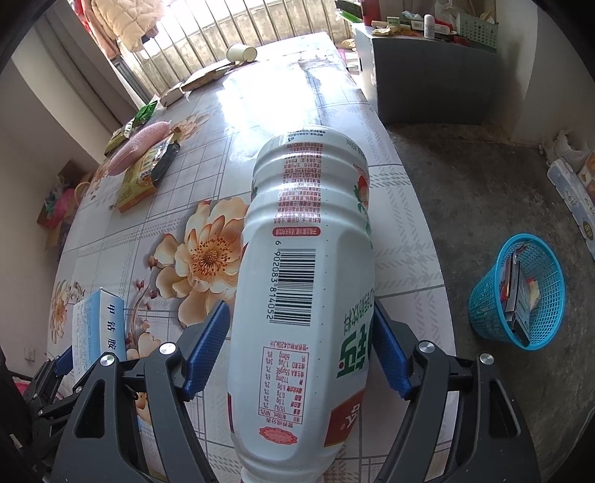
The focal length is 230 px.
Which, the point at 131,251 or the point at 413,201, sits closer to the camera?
the point at 413,201

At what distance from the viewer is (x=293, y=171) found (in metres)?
0.092

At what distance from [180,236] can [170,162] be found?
12.6cm

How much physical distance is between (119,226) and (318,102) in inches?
11.14

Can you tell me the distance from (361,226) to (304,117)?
0.177 metres

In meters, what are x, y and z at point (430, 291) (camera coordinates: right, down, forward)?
(0.076, 0.026, 0.111)

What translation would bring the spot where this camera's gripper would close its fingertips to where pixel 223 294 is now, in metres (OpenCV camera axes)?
(-0.050, -0.004, 0.017)

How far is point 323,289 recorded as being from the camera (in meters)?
0.071

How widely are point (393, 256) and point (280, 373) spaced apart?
0.307 feet

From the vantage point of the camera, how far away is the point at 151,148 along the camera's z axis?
0.248 metres

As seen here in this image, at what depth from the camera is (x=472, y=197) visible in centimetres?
59.4

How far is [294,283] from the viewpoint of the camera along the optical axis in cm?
7.3

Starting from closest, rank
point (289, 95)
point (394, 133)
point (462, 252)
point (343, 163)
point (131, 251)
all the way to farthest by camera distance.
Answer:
point (343, 163)
point (131, 251)
point (289, 95)
point (462, 252)
point (394, 133)

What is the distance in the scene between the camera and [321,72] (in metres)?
0.259

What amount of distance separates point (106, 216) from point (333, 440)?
1.219 feet

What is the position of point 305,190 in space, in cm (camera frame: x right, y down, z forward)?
(0.4, -2.1, 8.5)

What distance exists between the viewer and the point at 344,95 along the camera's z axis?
0.704 ft

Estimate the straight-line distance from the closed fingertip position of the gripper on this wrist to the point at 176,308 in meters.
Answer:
0.096

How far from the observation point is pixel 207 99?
0.319 meters

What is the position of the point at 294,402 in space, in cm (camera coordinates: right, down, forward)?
(0.0, 5.0, 6.1)

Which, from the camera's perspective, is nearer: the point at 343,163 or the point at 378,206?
the point at 343,163

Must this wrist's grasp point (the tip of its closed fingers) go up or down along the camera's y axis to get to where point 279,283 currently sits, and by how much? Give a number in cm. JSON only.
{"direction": "up", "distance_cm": 2.4}

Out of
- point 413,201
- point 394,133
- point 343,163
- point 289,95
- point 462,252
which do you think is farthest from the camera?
point 394,133

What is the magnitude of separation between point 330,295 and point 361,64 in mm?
1122

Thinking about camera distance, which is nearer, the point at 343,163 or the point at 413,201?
the point at 343,163

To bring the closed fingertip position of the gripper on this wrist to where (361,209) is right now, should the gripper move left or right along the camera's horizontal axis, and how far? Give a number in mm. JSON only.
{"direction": "right", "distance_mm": 25}

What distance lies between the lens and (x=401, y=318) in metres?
0.109
